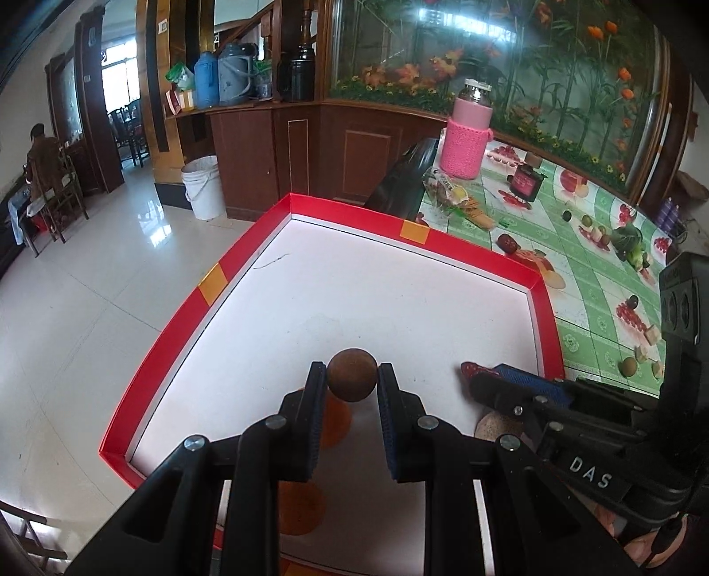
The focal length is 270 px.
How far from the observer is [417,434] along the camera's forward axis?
0.07m

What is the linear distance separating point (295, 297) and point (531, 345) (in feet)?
0.65

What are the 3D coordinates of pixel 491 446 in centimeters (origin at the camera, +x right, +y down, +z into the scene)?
(4.4, 4.6, 6.9)

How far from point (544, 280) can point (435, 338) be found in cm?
18.9

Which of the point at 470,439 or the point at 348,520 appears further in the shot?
the point at 348,520

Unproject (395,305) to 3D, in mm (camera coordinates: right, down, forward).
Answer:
(33, 4, 204)

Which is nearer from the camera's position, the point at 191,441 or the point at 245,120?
the point at 191,441

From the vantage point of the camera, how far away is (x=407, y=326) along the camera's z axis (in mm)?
192

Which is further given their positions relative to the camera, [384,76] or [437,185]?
[384,76]

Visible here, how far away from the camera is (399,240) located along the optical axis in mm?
245

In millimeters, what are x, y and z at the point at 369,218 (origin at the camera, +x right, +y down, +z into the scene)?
(16, -74, 240)

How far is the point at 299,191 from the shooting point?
1.43 metres

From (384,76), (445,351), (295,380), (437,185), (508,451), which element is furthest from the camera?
(384,76)

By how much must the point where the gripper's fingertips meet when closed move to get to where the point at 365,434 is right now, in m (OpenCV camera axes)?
(0.008, 0.040, 0.009)

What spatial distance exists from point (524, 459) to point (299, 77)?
4.760ft

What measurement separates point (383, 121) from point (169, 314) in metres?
1.35

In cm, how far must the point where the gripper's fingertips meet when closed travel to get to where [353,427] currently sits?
3.8

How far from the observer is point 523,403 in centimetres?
10.8

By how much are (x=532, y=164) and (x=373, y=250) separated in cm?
38.3

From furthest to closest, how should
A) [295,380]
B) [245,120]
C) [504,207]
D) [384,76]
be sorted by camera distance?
1. [245,120]
2. [384,76]
3. [504,207]
4. [295,380]

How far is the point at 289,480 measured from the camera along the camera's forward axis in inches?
2.54

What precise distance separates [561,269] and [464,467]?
343 mm

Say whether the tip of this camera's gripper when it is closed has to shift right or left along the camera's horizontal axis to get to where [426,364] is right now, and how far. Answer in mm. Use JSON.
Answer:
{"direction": "right", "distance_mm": 50}

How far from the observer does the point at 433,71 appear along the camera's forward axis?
869 millimetres

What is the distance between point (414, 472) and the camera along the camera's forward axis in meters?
0.07

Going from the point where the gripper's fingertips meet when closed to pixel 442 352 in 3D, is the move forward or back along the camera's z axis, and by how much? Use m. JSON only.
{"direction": "forward", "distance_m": 0.050}

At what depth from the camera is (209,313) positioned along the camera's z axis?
0.560ft
